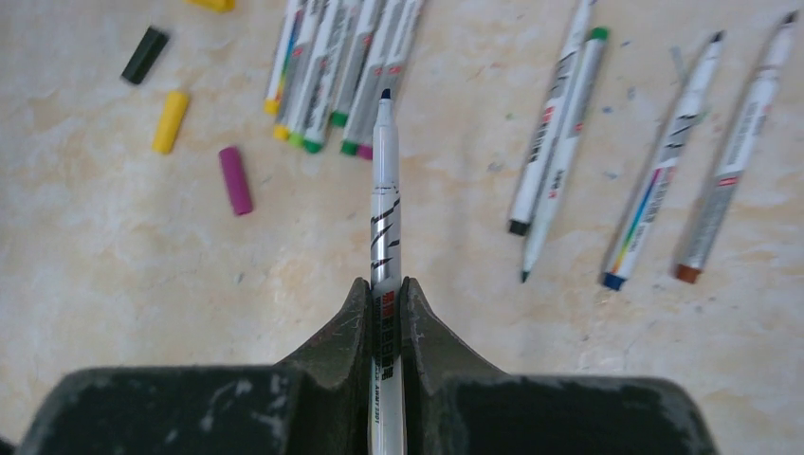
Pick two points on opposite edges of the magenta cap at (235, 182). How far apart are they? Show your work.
Actual size ≈ 4.2 cm
Opposite edges: (227, 148), (244, 213)
Size in the image = √((244 − 227)² + (213 − 148)²) = 67 px
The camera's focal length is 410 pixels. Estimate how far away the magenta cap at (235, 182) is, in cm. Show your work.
Depth = focal length × actual size ÷ size in the image = 410 × 4.2 ÷ 67 = 25.7 cm
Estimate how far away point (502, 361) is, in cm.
22.1
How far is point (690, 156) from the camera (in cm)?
20.2
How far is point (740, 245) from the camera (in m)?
0.20
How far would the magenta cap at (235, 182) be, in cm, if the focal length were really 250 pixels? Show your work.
Depth = focal length × actual size ÷ size in the image = 250 × 4.2 ÷ 67 = 15.7 cm
